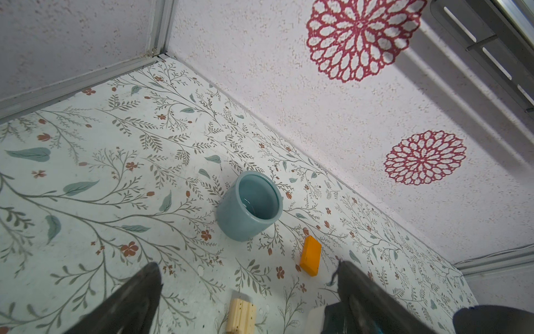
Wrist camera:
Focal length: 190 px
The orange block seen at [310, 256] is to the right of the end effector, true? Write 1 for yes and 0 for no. 1
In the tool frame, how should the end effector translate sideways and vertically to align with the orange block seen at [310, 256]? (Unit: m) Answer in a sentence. Move the gripper 0.104 m to the right and 0.186 m down.
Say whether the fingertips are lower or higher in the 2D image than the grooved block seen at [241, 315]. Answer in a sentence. In the 2D image, the fingertips appear higher than the grooved block seen at [241, 315].
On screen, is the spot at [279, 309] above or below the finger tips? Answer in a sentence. The spot at [279, 309] appears below the finger tips in the picture.
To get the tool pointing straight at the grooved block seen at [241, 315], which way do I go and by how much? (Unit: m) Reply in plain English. 0.009 m to the left and 0.155 m down in the gripper's frame.
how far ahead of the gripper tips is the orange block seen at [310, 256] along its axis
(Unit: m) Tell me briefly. Looks like 0.158 m.
